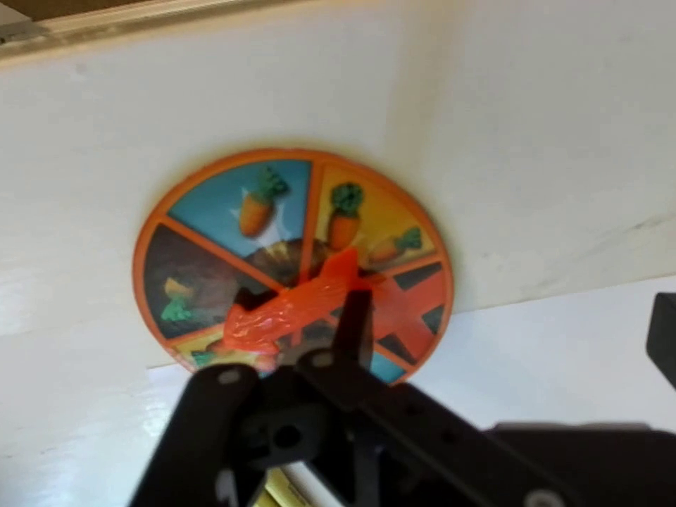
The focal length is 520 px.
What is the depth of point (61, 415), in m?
0.183
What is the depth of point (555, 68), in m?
0.135
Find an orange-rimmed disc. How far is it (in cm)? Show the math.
Location: (247, 227)
Endpoints: (135, 251), (452, 273)
Size in pixels = √((452 − 135)² + (273 − 251)²) = 318 px
True size ≈ 9.4 cm
Distance from the camera = focal length × true size / size in pixels = 520 × 9.4 / 318 = 15.4 cm
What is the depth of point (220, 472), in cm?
8.3
